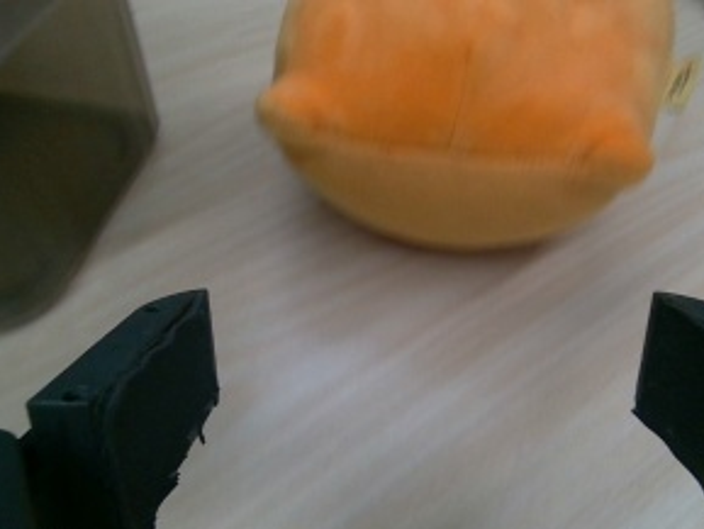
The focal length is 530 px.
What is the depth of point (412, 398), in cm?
16.9
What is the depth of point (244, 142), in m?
0.24
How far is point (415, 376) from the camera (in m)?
0.17
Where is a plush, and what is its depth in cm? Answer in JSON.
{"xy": [456, 113], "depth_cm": 14.5}
